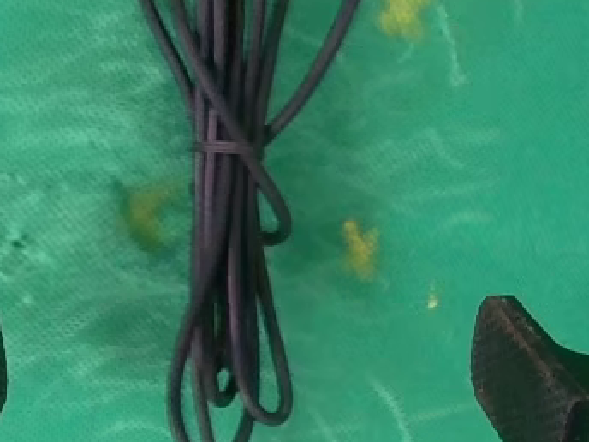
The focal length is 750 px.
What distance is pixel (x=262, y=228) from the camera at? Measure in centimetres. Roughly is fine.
18 cm.
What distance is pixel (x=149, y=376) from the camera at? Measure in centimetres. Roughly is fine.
18 cm.
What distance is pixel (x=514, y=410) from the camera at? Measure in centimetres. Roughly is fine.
14 cm.
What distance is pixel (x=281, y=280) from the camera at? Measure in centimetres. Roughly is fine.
19 cm.
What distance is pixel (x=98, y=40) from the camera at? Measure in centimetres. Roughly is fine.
16 cm.
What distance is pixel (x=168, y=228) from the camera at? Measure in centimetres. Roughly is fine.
17 cm.
